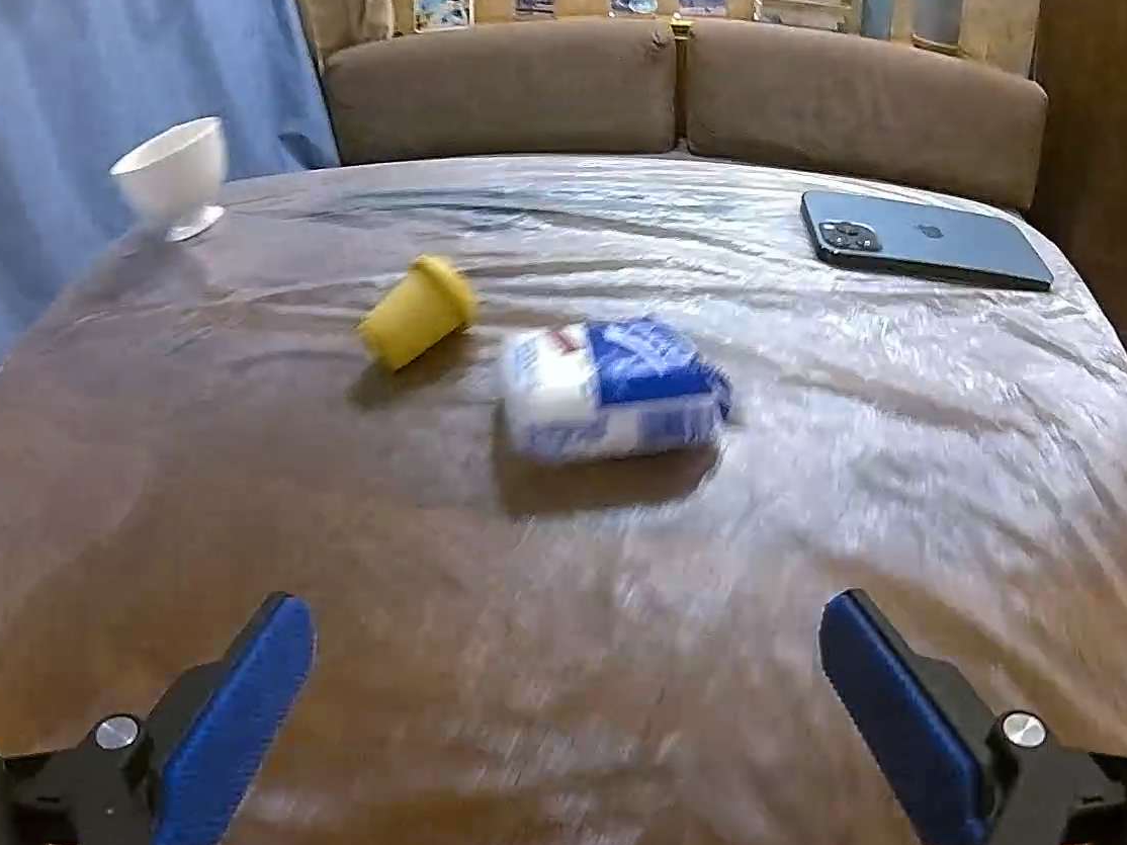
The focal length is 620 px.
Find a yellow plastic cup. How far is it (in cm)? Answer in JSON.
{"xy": [415, 310], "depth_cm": 23.7}
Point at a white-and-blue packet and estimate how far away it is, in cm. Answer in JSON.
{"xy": [612, 402], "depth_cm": 19.1}
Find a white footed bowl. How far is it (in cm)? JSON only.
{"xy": [176, 173], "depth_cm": 33.2}
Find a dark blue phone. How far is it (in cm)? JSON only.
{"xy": [926, 239], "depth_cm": 28.2}
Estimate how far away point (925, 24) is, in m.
1.169
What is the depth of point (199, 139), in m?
0.332
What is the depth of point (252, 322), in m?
0.281
